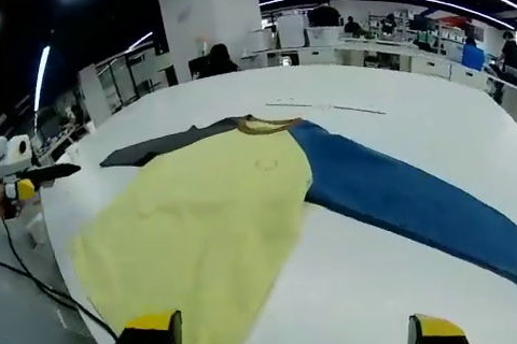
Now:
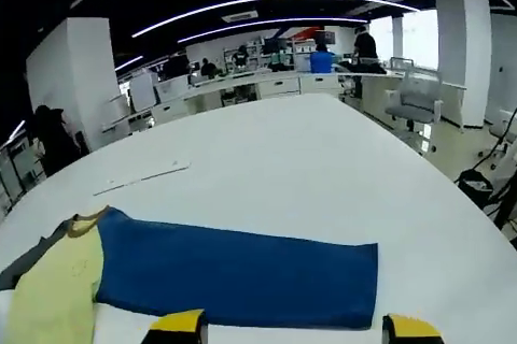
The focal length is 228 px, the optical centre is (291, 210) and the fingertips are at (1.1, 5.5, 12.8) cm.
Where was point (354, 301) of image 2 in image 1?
out of view
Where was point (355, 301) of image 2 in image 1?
out of view
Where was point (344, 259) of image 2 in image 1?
out of view
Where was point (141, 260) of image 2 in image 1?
[361, 177]
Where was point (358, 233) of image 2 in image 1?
out of view
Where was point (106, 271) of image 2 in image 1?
[316, 175]
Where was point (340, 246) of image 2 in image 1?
out of view
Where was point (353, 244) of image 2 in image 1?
out of view
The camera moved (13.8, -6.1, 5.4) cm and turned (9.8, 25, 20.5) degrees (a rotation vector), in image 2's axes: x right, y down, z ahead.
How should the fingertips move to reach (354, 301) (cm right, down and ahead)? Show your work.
In image 1: out of view, so can't triangulate
Estimated depth ≈ 17.6 cm
Right of the camera ≈ 5.3 cm
Down from the camera ≈ 7.7 cm
Offset = (right, down, depth) - fingertips = (5.3, 7.7, 17.6) - (1.1, 5.5, 12.8) = (4.2, 2.2, 4.8) cm
Would the fingertips close on that exact spot? no
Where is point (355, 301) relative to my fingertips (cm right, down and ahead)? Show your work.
In image 1: out of view, so can't triangulate
Estimated depth ≈ 17.6 cm
Right of the camera ≈ 5.4 cm
Down from the camera ≈ 7.7 cm
Offset = (right, down, depth) - fingertips = (5.4, 7.7, 17.6) - (1.1, 5.5, 12.8) = (4.3, 2.2, 4.8) cm
Would the fingertips close on that exact spot? no
